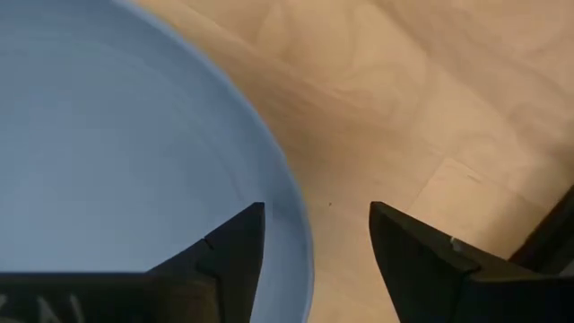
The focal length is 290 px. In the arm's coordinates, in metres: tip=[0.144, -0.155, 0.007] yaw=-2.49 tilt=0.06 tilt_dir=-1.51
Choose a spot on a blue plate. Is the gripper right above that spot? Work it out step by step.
Blue plate: at (140, 152)
Going straight down, the gripper lands at: (310, 190)
Gap right in the picture ≈ -0.072 m
Gap up in the picture ≈ 0.019 m
Picture right, in the arm's axes = (cos(yaw), sin(yaw)) = (cos(-2.49), sin(-2.49)) = (-0.795, -0.606)
Picture up, in the arm's axes = (-sin(yaw), cos(yaw)) = (0.606, -0.795)
Move = gap right × picture right + gap up × picture up = -0.072 × (-0.795, -0.606) + 0.019 × (0.606, -0.795) = (0.069, 0.029) m
New position = tip + move = (0.144, -0.155) + (0.069, 0.029) = (0.213, -0.126) m
Length of the move = √(0.069² + 0.029²) = 0.075 m
Lined up (within 0.02 m)? 0.075 ≥ 0.02, so no
